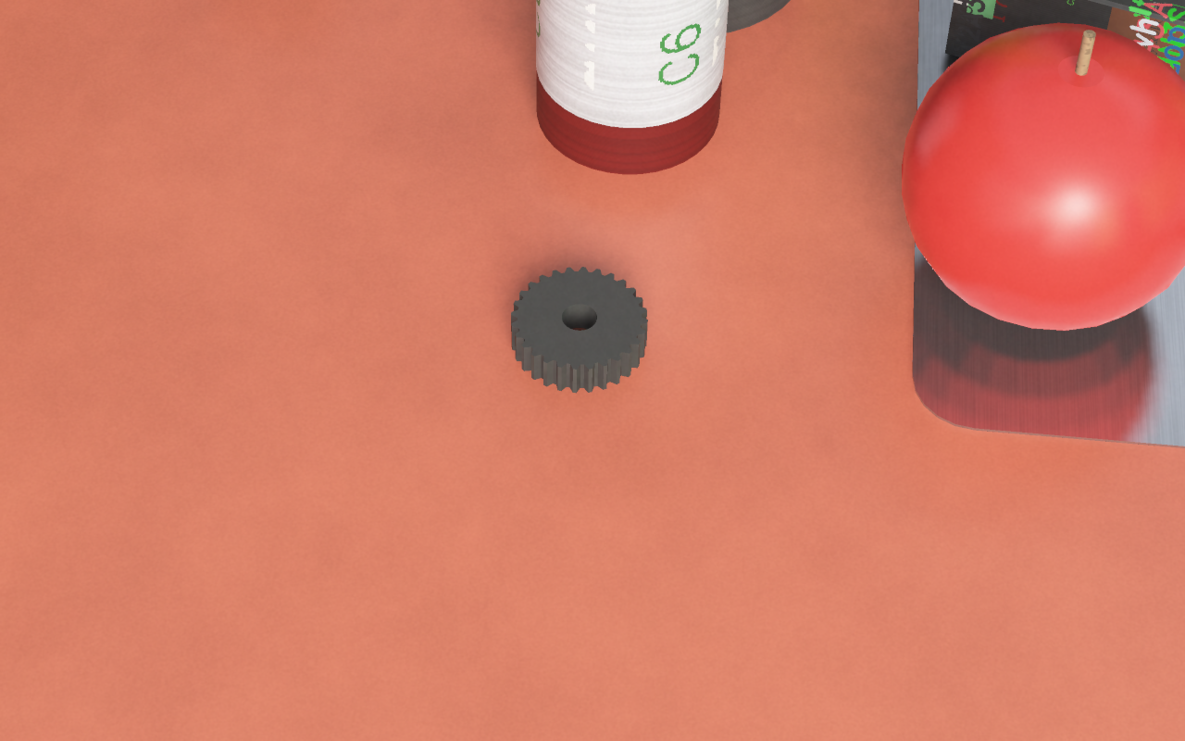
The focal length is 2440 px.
distance from the spot at (901, 135) to the gear near (574, 349)?
A: 7.6 inches
B: 2.3 inches
C: 4.2 inches
C
distance from the spot at (1040, 164) to the spot at (578, 351)?
A: 4.1 inches
B: 1.0 inches
C: 2.0 inches
D: 0.5 inches
A
distance from the spot at (1004, 235) to the spot at (1179, 242)?
A: 2.2 inches
B: 3.4 inches
C: 1.5 inches
D: 5.2 inches
C
distance from the spot at (454, 395) to the spot at (1118, 69)?
A: 9.2 inches
B: 6.1 inches
C: 4.0 inches
B
If you measured from the camera, how much farther would the spot at (901, 135) be than the spot at (1004, 235)?
A: 1.8 inches
B: 8.9 inches
C: 3.0 inches
D: 5.2 inches
C
How far from the camera would you say the gear near (574, 349) is?
A: 20.4 inches
B: 12.4 inches
C: 7.6 inches
A
